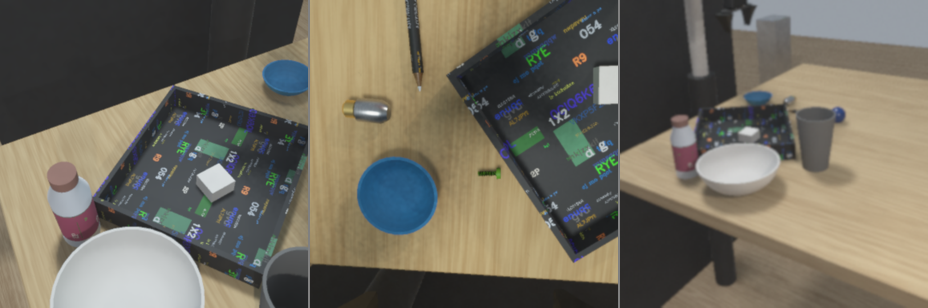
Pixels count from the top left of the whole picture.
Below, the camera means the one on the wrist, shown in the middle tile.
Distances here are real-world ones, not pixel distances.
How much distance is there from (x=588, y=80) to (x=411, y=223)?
224 mm

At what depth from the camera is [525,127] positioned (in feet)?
1.116

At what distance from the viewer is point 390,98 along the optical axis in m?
0.351

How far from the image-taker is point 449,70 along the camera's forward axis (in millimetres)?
341

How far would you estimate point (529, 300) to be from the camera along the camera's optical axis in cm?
86.8

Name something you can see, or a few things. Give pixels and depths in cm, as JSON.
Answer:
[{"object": "bolt", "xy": [490, 174], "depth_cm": 34.7}, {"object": "bowl", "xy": [397, 195], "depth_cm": 36.5}, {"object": "plug", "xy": [367, 110], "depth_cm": 33.2}, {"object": "block", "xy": [615, 84], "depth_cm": 30.5}, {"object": "tray", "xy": [616, 144], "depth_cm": 33.4}, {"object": "marker", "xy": [414, 40], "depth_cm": 32.8}]

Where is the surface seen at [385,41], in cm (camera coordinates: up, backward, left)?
(10.9, -34.2, 7.5)

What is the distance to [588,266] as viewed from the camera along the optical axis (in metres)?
0.362

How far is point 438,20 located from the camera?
333 mm

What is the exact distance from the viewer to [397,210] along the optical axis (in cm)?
36.7

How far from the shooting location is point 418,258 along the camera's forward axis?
37.9cm

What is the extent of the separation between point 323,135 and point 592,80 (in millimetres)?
274

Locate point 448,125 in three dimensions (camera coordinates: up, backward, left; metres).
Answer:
(0.029, -0.350, 0.015)
